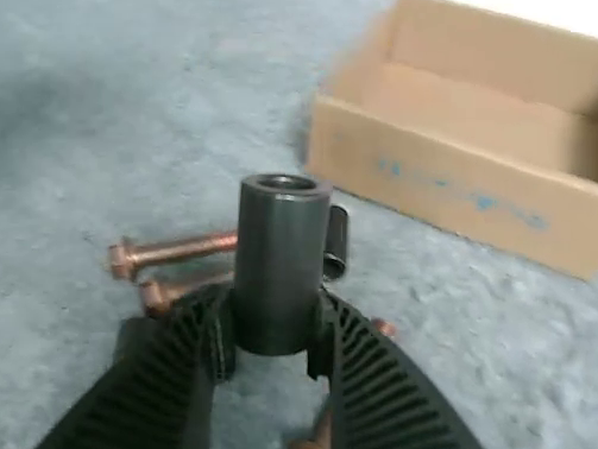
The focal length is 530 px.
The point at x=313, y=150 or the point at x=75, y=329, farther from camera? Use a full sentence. Between the point at x=313, y=150 and the point at x=75, y=329, the greater distance from the camera belongs to the point at x=313, y=150.
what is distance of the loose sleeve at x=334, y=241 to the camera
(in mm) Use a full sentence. From the viewpoint of this photo, the loose sleeve at x=334, y=241 is 241 millimetres away.
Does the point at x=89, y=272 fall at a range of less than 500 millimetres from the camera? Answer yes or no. Yes.
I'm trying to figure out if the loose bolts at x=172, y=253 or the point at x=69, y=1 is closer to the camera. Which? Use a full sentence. Looking at the loose bolts at x=172, y=253 and the point at x=69, y=1, what sits nearer the lens is the loose bolts at x=172, y=253.
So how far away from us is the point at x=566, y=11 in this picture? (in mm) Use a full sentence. In this image, the depth of the point at x=566, y=11 is roughly 393 millimetres.
